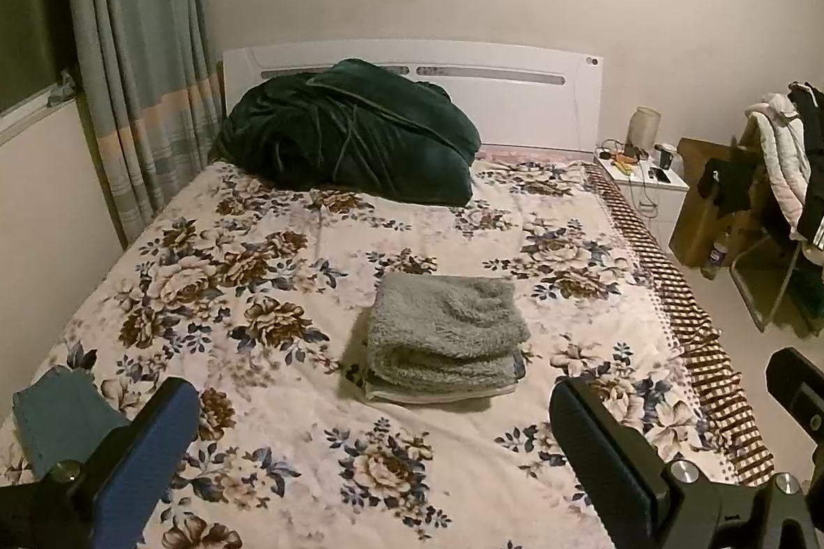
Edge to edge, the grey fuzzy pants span 228 millimetres.
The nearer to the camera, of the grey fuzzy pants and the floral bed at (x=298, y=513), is the floral bed.
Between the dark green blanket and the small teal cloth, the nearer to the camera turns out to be the small teal cloth.
